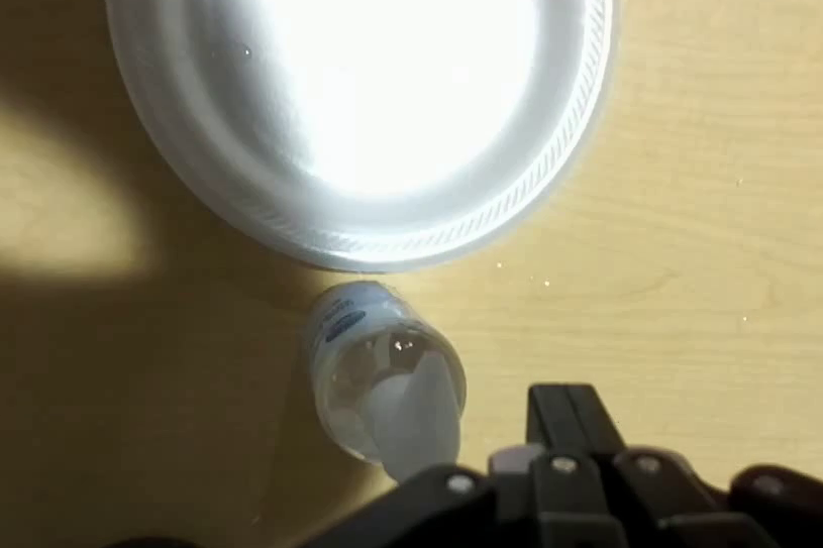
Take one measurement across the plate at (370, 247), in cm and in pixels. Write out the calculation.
True size ~ 20.2 cm
Opposite edges: (145, 129), (589, 129)
Size in the image = 589 - 145 = 444 px
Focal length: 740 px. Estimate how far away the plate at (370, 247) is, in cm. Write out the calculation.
Depth = focal length * true size / size in the image = 740 * 20.2 / 444 = 33.7 cm
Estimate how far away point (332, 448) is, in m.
0.383
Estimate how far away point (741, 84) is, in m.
0.384
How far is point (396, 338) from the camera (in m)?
0.271
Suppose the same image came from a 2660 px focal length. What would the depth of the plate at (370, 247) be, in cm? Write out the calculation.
Depth = focal length * true size / size in the image = 2660 * 20.2 / 444 = 121.0 cm
